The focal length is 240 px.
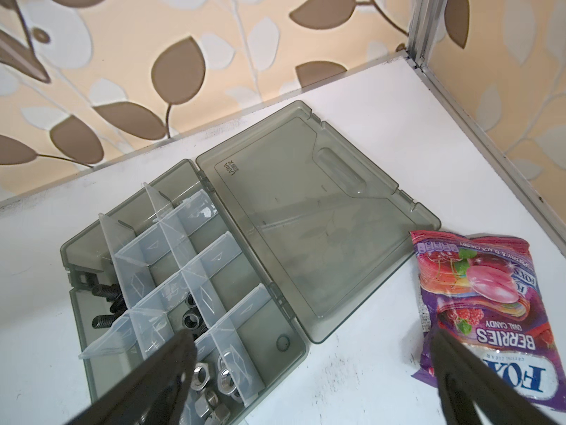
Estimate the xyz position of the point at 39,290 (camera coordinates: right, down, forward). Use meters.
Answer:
(-0.352, 0.107, 0.401)

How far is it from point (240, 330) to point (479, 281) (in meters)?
0.263

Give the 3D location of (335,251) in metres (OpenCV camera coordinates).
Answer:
(0.070, 0.047, 0.301)

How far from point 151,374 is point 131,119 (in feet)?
1.597

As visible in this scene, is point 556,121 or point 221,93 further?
point 221,93

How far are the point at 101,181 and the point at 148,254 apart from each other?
21.3 cm

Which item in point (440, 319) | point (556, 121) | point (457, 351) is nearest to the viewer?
point (457, 351)

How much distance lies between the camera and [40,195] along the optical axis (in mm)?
492

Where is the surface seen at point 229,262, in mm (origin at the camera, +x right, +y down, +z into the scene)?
(-69, 62, 333)

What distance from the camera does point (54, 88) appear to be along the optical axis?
0.397 meters

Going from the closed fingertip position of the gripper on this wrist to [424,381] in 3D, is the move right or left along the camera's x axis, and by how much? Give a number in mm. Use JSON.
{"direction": "right", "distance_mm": 122}

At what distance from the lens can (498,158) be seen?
1.124 ft

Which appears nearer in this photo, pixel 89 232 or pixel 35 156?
pixel 89 232

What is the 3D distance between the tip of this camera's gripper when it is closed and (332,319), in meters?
0.193

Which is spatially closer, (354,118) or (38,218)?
(354,118)

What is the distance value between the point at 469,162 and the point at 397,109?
0.449 feet

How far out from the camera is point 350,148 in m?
0.349

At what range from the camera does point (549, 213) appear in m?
0.291

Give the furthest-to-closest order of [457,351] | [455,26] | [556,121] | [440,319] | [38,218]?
[38,218]
[455,26]
[556,121]
[440,319]
[457,351]

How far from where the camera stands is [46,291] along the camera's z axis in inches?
15.64

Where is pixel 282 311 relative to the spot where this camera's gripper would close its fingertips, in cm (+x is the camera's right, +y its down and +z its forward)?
(-1.0, 4.6, 15.1)

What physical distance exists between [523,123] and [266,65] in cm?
41.2

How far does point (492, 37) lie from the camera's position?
0.997 feet

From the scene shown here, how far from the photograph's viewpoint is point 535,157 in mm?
293

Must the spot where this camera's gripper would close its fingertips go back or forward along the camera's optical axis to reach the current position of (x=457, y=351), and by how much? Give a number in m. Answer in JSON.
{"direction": "back", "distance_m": 0.022}

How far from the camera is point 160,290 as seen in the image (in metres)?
0.287

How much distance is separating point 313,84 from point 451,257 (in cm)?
38.7
